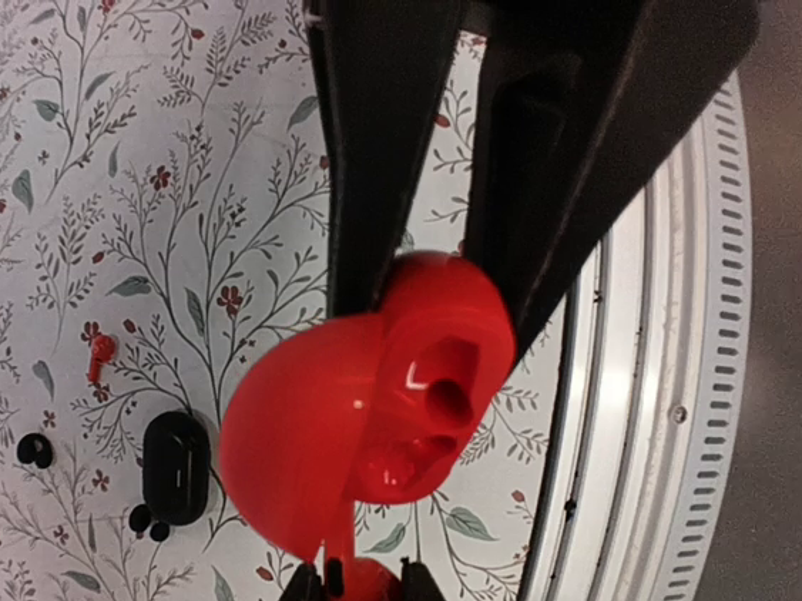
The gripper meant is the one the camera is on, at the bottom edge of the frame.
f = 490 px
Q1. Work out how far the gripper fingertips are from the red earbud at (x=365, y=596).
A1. My estimate: 0.6 in.

